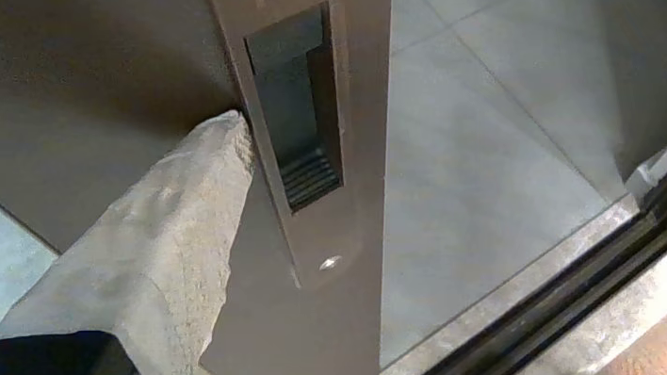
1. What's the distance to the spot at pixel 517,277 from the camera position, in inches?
49.5 in
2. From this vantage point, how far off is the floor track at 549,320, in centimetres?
122.4 cm
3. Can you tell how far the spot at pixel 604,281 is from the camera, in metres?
1.234 m
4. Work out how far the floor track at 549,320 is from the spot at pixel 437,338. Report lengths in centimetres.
23.5 cm
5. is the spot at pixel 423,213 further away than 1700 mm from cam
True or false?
false
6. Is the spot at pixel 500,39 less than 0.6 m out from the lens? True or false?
false
